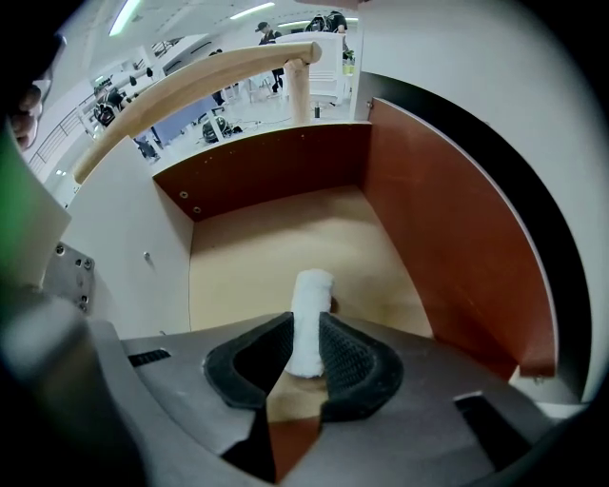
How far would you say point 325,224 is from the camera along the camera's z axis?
186 mm

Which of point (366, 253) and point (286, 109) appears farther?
point (286, 109)

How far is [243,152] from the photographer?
135mm

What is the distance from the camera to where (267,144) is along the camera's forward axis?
0.14 metres

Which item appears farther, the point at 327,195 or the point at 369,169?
the point at 327,195

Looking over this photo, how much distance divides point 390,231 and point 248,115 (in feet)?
8.88

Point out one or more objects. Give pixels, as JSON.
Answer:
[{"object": "small white roll", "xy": [310, 314]}]

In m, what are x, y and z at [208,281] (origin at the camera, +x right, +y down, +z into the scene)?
(-0.124, 0.050, 0.157)

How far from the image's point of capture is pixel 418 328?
0.406 feet

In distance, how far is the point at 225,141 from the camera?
12.3cm

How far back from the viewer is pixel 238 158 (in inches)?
5.48

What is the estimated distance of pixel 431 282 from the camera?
0.383 feet

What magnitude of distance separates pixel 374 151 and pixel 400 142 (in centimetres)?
4.4

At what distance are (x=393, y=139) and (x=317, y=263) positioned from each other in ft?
0.53

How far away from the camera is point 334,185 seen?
0.703 feet

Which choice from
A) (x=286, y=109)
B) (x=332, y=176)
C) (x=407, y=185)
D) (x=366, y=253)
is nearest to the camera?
(x=407, y=185)

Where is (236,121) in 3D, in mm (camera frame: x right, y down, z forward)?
(-1055, -1801, 1640)

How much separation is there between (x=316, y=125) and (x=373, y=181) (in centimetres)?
10.2
